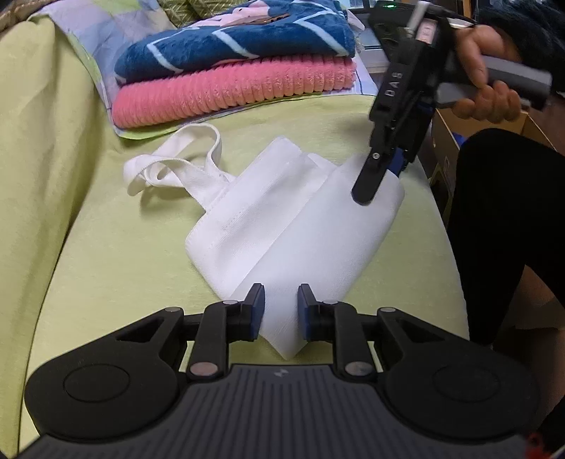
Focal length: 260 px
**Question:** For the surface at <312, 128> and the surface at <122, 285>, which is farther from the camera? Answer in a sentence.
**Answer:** For the surface at <312, 128> versus the surface at <122, 285>, the deeper object is the surface at <312, 128>.

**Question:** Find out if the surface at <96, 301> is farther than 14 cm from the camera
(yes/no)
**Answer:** yes

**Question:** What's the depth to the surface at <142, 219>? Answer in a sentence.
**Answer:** Seen from the camera, the surface at <142, 219> lies at a depth of 32.4 cm.

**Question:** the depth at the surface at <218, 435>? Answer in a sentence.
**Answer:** From the viewpoint of this photo, the surface at <218, 435> is 3.8 cm away.

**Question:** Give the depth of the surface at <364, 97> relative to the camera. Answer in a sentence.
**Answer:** Seen from the camera, the surface at <364, 97> lies at a depth of 38.8 cm.

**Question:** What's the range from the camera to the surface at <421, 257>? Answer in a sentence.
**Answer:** The range from the camera to the surface at <421, 257> is 21.6 cm.

